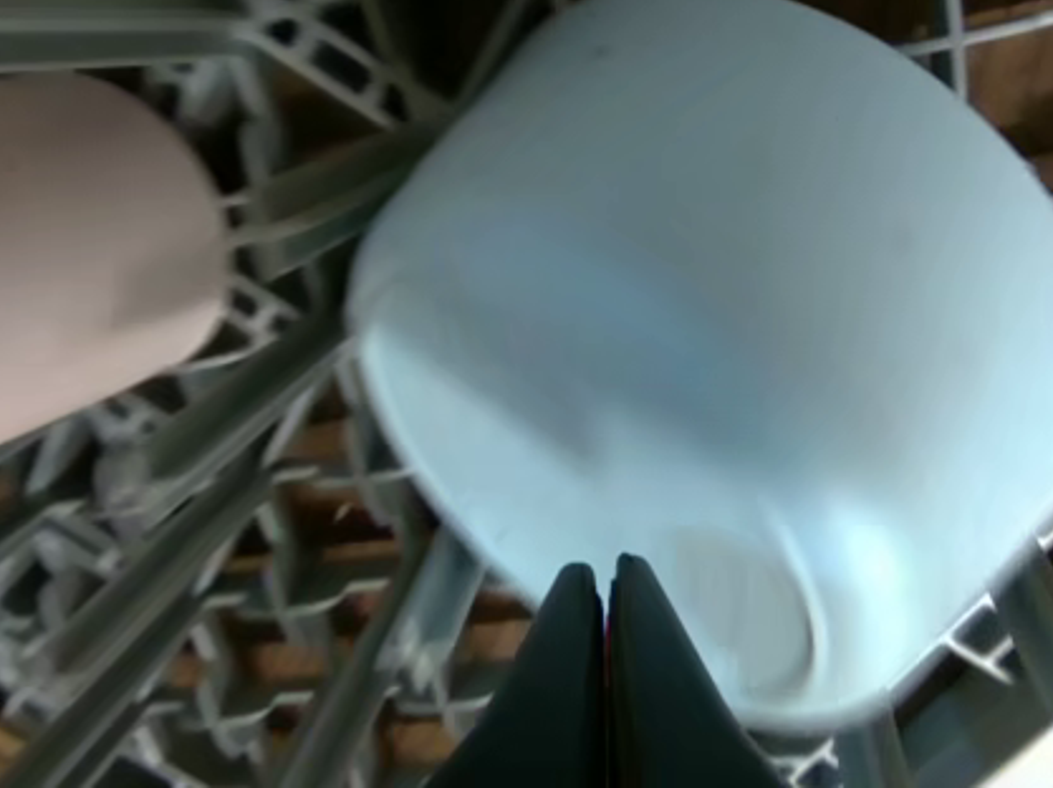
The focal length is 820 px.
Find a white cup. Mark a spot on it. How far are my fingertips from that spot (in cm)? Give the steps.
Where the fingertips would meet: pixel (586, 630), depth ~ 9.5 cm
White cup: pixel (728, 304), depth ~ 12.0 cm
Forward = object depth - fingertip depth = 12.0 - 9.5 = 2.5 cm
Right of the fingertips ~ 2.1 cm
Down from the fingertips ~ -3.9 cm
Distance = sqrt(forward**2 + right**2 + down**2) = sqrt(2.5**2 + 2.1**2 + (-3.9)**2) = 5.1 cm
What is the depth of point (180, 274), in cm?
17.3
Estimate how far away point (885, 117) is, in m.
0.12
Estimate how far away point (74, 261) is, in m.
0.15
